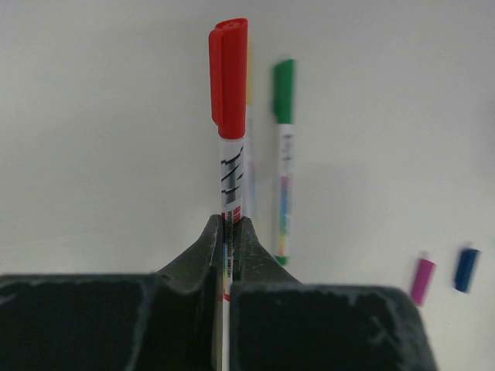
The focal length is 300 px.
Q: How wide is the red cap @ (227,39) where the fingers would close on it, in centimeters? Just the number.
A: 1.2
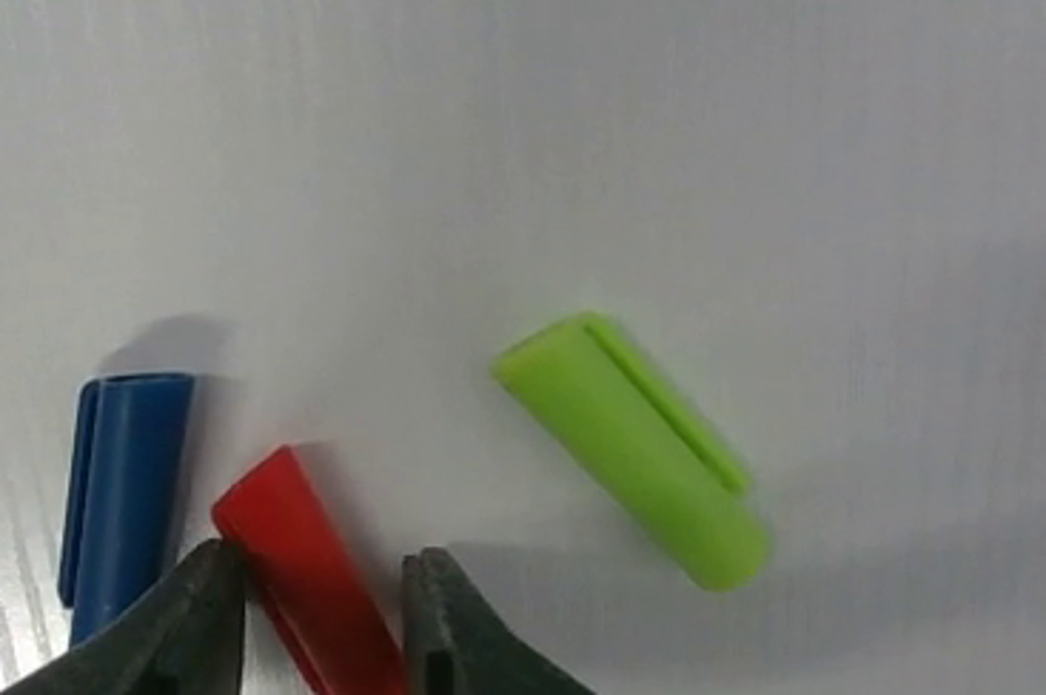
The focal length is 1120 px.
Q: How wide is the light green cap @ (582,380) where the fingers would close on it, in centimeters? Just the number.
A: 1.5
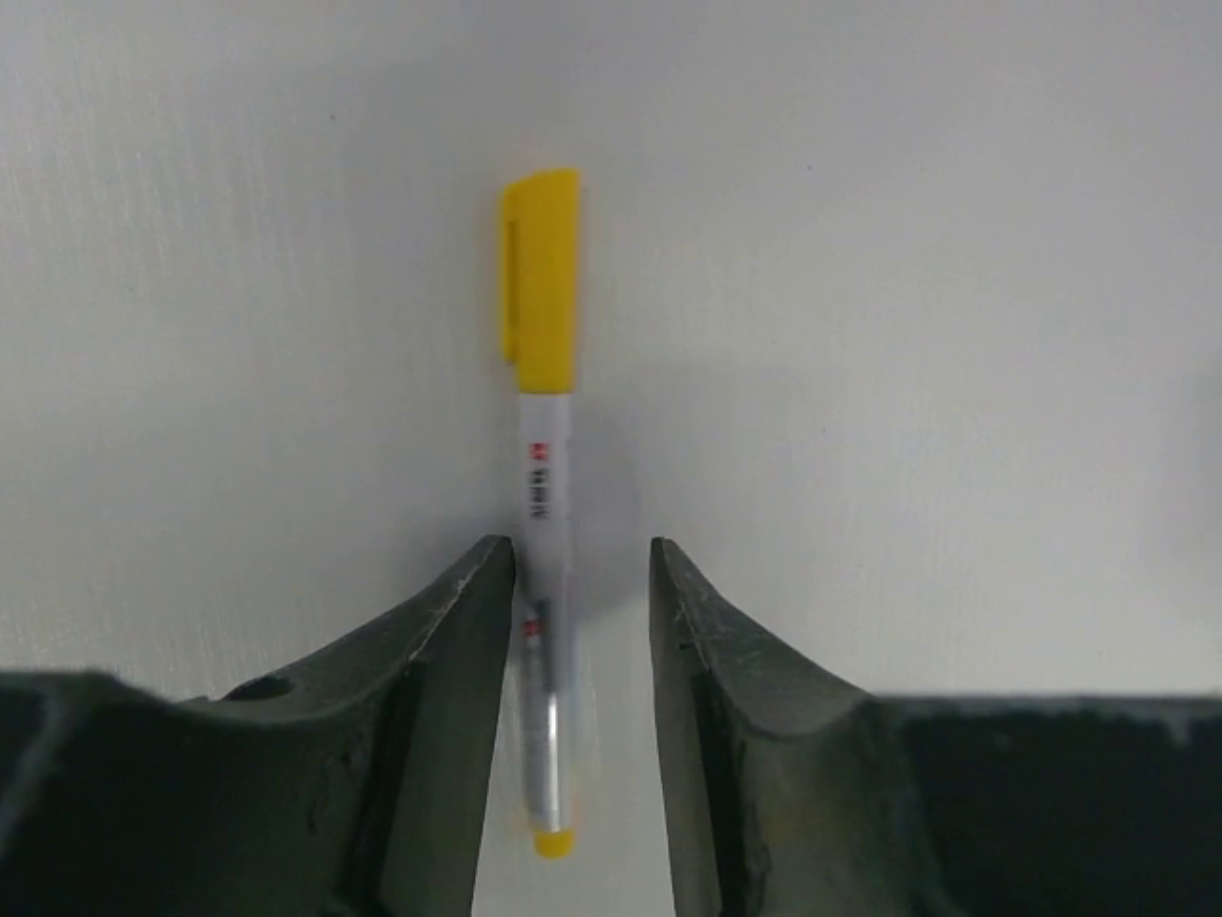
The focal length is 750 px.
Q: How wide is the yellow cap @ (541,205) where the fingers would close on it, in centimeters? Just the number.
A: 1.4
